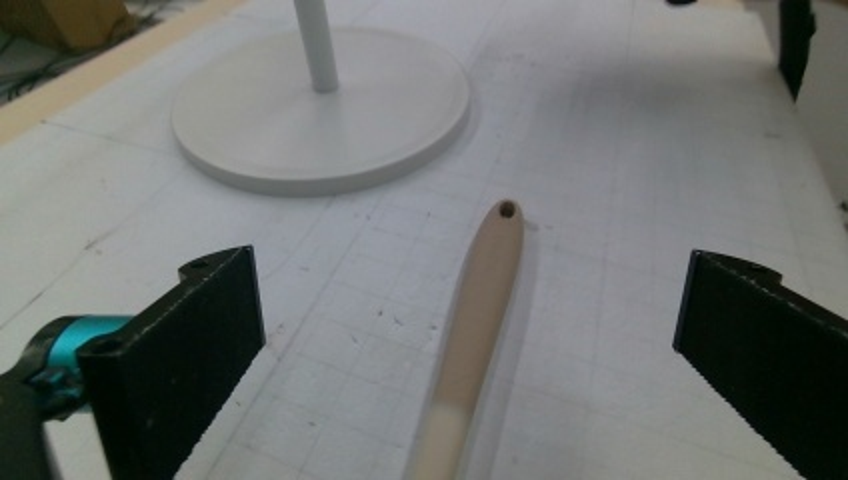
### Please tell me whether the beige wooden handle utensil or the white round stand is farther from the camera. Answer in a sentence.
The white round stand is the more distant one.

